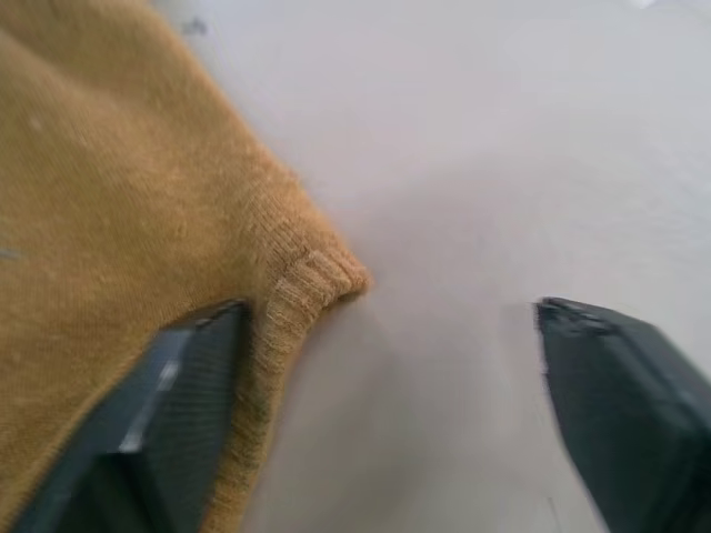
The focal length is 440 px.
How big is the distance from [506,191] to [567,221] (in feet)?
0.069

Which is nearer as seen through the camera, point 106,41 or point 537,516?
point 537,516

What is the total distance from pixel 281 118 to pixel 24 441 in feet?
0.350

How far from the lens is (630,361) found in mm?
69

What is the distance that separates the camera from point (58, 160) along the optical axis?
0.345ft

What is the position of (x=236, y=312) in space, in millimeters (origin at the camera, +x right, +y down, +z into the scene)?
(-22, 9, 87)

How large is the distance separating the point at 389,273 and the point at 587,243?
0.064 meters

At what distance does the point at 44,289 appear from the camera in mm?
95

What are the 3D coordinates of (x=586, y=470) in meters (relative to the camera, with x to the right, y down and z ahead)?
(0.043, 0.037, 0.079)

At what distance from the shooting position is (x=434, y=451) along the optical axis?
99 millimetres

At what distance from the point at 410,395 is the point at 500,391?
0.075 feet

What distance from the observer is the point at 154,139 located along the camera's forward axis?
0.111 metres

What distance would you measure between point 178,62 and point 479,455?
12.5cm

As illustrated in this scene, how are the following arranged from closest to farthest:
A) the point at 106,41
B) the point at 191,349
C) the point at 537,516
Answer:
the point at 191,349, the point at 537,516, the point at 106,41

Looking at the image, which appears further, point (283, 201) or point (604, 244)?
point (604, 244)

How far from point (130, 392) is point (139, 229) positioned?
0.163 feet

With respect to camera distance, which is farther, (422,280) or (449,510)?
(422,280)

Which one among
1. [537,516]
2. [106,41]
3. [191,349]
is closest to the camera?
[191,349]

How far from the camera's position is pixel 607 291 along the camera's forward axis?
12.6cm

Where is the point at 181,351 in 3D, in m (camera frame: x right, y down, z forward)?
(-0.026, 0.013, 0.069)

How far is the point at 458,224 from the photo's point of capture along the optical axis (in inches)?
5.10

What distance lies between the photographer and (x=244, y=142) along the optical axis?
111 mm

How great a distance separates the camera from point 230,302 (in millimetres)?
91
